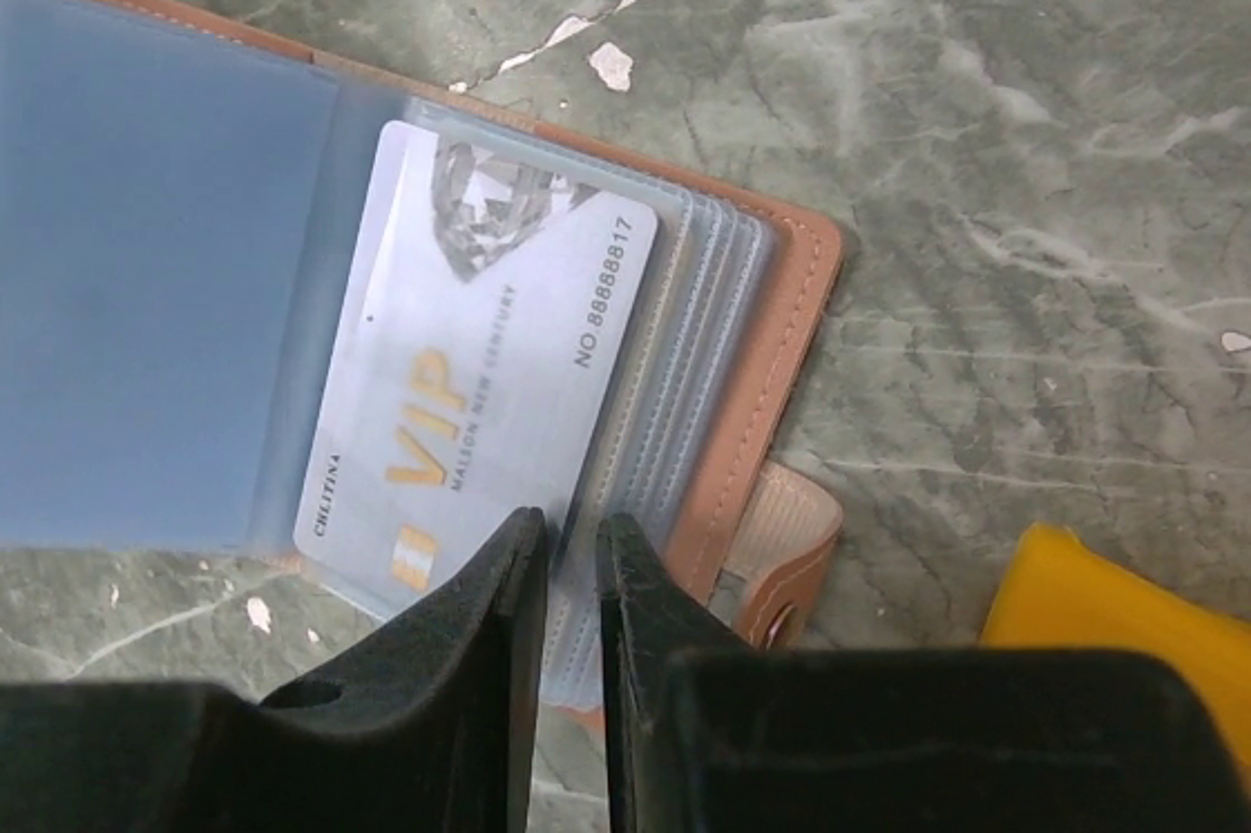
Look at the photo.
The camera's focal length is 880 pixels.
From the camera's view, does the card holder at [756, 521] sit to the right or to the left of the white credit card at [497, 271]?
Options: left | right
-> right
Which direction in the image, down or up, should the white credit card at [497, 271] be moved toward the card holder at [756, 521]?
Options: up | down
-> down
